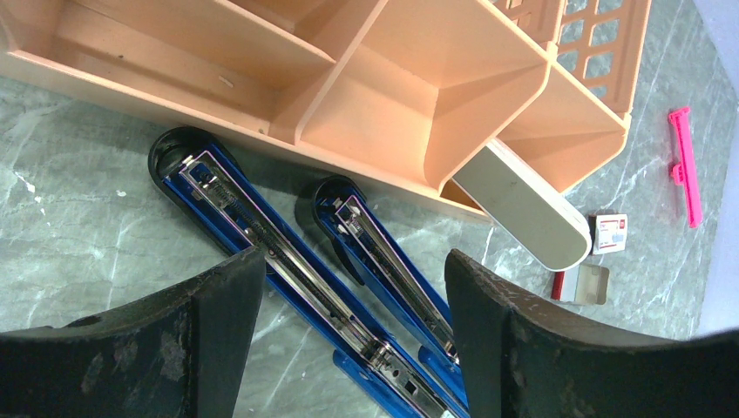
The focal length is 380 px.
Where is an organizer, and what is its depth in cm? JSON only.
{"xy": [368, 89], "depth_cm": 17.7}
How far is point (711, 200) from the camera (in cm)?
60.5
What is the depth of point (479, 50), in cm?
15.5
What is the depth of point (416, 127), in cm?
19.6
